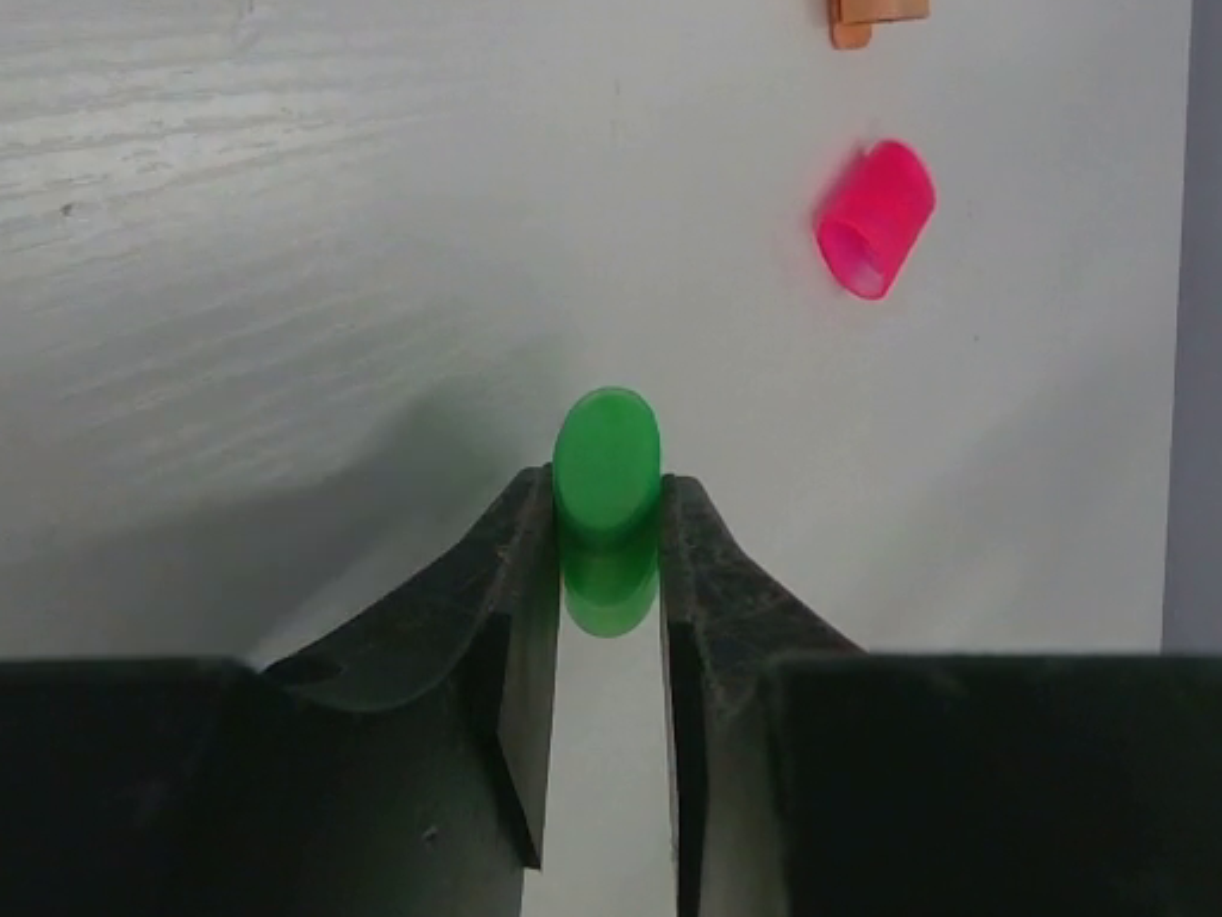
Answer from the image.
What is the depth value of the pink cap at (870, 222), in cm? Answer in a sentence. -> From the viewpoint of this photo, the pink cap at (870, 222) is 22 centimetres away.
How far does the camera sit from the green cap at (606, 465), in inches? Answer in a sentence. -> The green cap at (606, 465) lies at roughly 5 inches from the camera.
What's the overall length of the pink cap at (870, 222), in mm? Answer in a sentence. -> Taking its longest dimension, the pink cap at (870, 222) measures about 36 millimetres.
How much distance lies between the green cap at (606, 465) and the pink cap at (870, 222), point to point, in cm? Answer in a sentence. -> The real-world distance between the green cap at (606, 465) and the pink cap at (870, 222) is approximately 12 centimetres.
